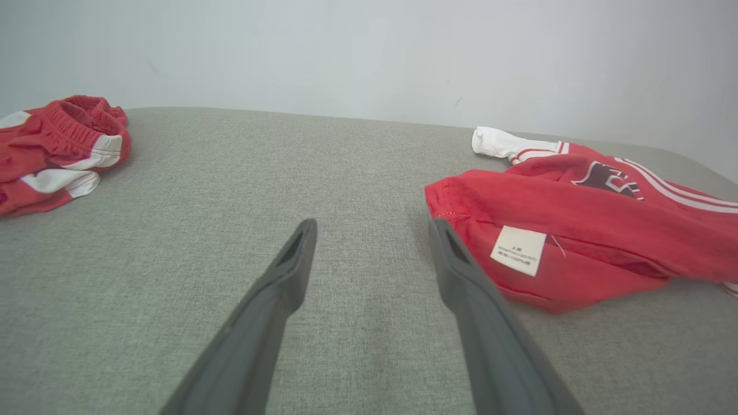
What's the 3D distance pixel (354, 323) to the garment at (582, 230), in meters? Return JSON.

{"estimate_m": 0.149}

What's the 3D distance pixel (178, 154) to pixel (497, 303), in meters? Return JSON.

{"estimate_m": 0.319}

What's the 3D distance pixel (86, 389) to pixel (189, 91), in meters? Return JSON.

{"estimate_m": 0.561}

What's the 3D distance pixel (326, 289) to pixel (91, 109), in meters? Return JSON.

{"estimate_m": 0.349}

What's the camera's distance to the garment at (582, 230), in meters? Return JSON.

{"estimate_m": 0.166}

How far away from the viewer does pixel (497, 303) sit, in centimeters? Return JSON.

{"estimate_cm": 7.0}

